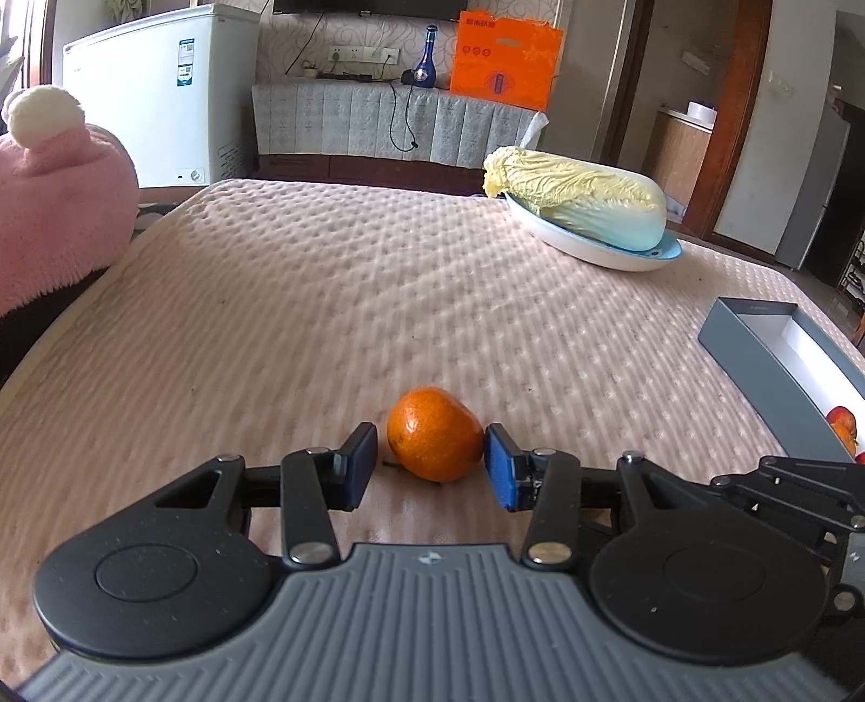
Q: Which way would you flick the orange at column 433, row 434, right or left from the camera's view, to shrink its gap to the cabbage at column 611, row 206?
A: right
Q: In a left-right mirrored copy of this photo, which side shows the cabbage at column 611, row 206, right or left?
A: left
Q: Suppose the image is mirrored so that its left and right trade places. Is the plate at column 587, row 249 then on the left or right side?
A: left
Q: For someone facing the lens head-on, which arm, left or right, could reach the plate at column 587, row 249 without crossing their body?
A: left
